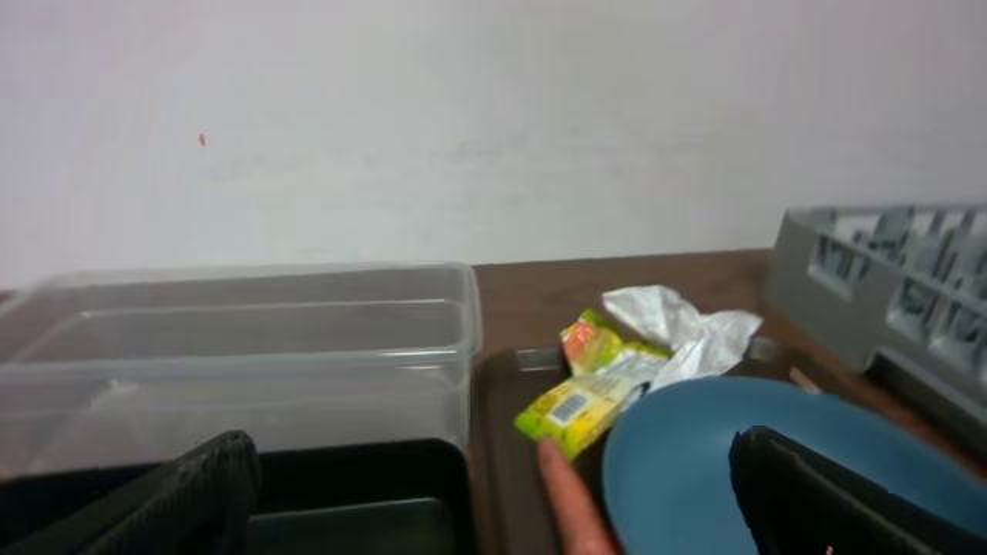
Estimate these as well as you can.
> With columns numbered from the left edge, is the column shift that would bring the large dark blue dish at <673, 509> to the centre negative or positive?
negative
> Relative to the large dark blue dish at <673, 509>, is steering to the right a move toward or away from it?
toward
